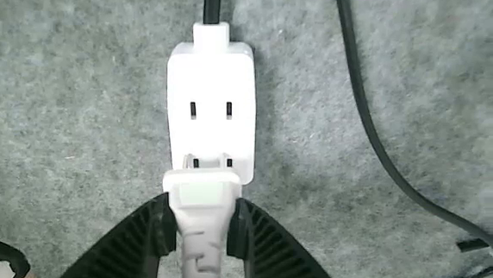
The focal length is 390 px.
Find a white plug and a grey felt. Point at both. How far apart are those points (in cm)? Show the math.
White plug: at (210, 70), depth ≈ 12.4 cm
Grey felt: at (60, 31), depth ≈ 13.9 cm
Offset across the image ≈ 5.7 cm
Depth offset = 13.9 - 12.4 = 1.5 cm
Total distance = √(offset across the image² + depth offset²) = √(5.7² + 1.5²) = 5.9 cm
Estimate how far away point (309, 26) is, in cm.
13.1
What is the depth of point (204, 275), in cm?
11.4
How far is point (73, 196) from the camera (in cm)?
17.6
